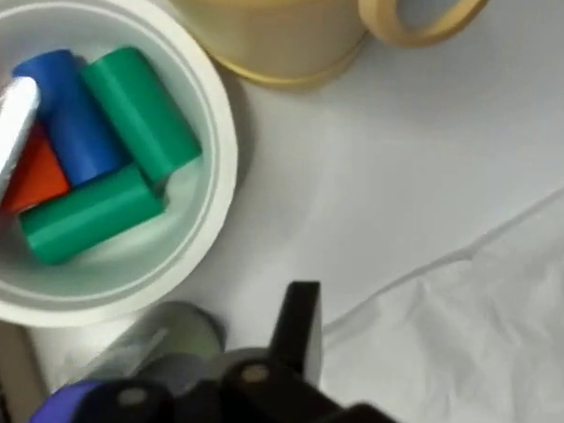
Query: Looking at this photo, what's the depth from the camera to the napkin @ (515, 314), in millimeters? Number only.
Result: 370
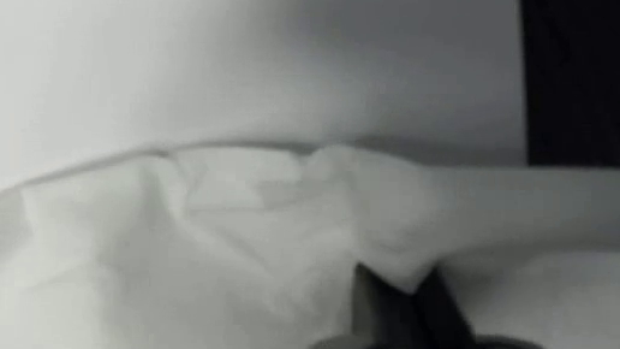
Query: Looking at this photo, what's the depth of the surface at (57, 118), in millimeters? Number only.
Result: 160
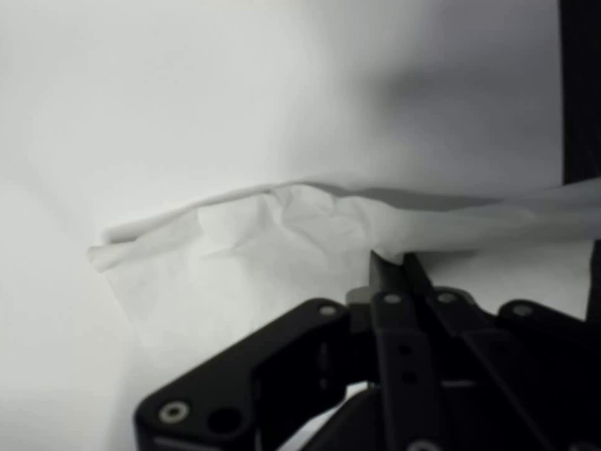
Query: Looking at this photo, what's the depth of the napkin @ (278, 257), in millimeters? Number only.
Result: 174
